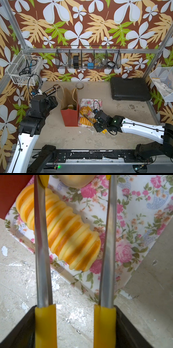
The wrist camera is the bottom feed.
Gripper vs the ridged loaf at <66, 231> in the camera picture: move up or move down to point straight at it? Format: JSON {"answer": "up"}
Estimate the left/right move needed to align the gripper with the ridged loaf at <66, 231>. Measure in centimeters. Format: JSON Count right as positive. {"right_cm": -1}
Compared with the jaws, is the floral tray at <147, 200> on the left or the right? Format: JSON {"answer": "right"}
